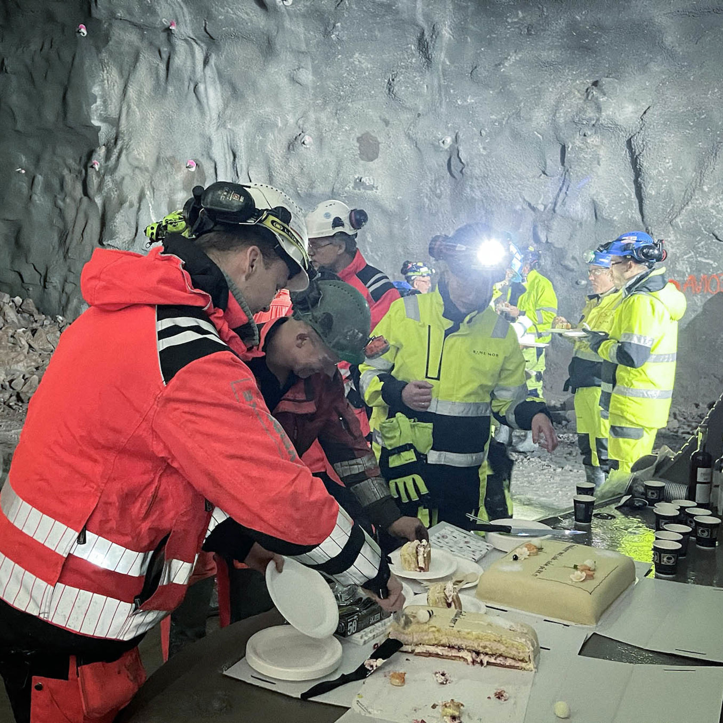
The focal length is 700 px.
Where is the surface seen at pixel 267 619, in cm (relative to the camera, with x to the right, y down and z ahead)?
(-20, 56, 151)

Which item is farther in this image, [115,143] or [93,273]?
[115,143]

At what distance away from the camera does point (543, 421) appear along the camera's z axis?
2.78 meters

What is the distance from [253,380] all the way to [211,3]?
7388mm

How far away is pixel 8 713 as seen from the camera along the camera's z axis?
249cm

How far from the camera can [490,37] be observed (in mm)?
7543

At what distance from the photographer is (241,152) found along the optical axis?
7.61 m

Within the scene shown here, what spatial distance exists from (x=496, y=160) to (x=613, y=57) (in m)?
1.53

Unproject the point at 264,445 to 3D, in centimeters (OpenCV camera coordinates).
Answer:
(-16, 14, 118)

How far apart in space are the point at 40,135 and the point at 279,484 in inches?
289

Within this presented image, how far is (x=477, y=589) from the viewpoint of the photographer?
1.61m

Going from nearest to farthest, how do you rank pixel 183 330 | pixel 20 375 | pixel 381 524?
pixel 183 330, pixel 381 524, pixel 20 375

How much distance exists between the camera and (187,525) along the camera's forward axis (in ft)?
4.18

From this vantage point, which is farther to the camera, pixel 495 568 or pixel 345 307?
pixel 345 307

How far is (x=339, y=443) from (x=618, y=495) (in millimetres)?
1123

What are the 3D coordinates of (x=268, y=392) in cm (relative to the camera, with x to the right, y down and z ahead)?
(-29, 9, 215)

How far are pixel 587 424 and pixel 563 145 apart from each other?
3747 mm

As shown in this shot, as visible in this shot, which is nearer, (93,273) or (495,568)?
(93,273)

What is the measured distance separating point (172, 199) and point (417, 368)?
5307 millimetres

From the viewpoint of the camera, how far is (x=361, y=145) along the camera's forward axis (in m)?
7.68

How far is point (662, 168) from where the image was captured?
23.3 feet

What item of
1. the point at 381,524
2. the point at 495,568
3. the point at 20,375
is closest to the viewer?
the point at 495,568

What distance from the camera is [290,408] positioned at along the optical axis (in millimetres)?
2164
